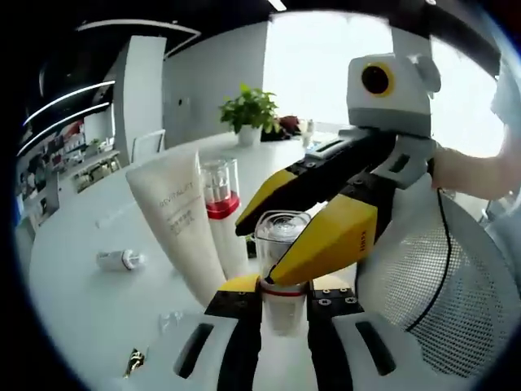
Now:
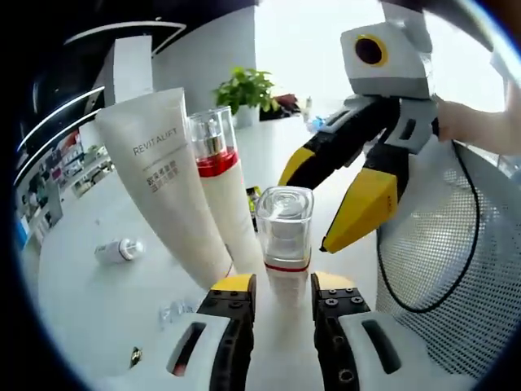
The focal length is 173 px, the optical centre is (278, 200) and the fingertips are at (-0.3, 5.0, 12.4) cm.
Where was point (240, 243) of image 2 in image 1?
[235, 271]
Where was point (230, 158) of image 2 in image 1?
[234, 204]
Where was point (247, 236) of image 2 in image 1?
[242, 266]
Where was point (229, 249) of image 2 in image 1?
[226, 275]
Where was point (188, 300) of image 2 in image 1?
[186, 312]
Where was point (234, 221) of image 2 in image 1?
[231, 253]
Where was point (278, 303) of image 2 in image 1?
[275, 330]
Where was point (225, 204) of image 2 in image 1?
[225, 240]
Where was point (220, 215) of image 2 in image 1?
[221, 248]
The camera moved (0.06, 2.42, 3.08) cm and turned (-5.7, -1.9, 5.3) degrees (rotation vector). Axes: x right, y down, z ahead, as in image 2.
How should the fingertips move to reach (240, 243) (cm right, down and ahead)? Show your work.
In image 1: (235, 271)
Lens distortion: too large to triangulate
Depth by eye ≈ 16.6 cm
Right of the camera = (x - centre x) · depth / focal length = (240 - 278) · 16.6 / 173 = -3.6 cm
Down from the camera = (y - centre y) · depth / focal length = (243 - 200) · 16.6 / 173 = 4.1 cm
Offset = (right, down, depth) - fingertips = (-3.6, 4.1, 16.6) - (-0.3, 5.0, 12.4) = (-3.3, -0.9, 4.2) cm
Between the fingers? no
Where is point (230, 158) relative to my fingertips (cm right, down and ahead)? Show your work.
In image 1: (234, 204)
Lens distortion: small
Without the rotation = (234, 204) rotated by (5.7, 1.9, -5.3) degrees = (240, 191)
Parallax in y = 191 - 158 = 33 px
Pixels from centre = 191 - 200 = -9 px
Depth = (focal length · move down - pixels from centre · move ahead) / parallax = (173 · 2.42 - (-9) · 3.08) / 33 = (418.66 - (-27.72)) / 33 = 446.38 / 33 = 13.5 cm
Right of the camera ≈ -3.9 cm
Down from the camera ≈ -3.4 cm
Offset = (right, down, depth) - fingertips = (-3.9, -3.4, 13.5) - (-0.3, 5.0, 12.4) = (-3.6, -8.4, 1.1) cm
Between the fingers? no
